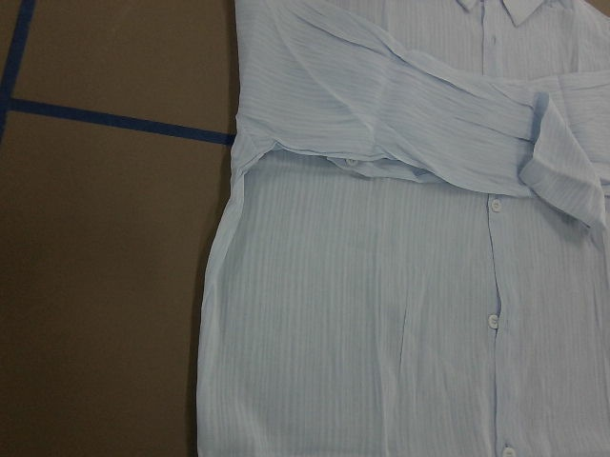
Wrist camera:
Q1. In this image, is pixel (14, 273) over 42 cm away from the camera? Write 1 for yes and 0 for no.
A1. 0

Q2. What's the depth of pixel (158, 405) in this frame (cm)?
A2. 30.9 cm

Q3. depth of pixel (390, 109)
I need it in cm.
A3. 41.8 cm

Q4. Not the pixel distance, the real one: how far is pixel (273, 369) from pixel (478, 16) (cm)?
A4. 42.8 cm

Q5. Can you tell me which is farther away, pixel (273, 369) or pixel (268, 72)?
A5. Pixel (268, 72)

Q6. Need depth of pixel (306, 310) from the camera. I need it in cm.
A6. 35.2 cm

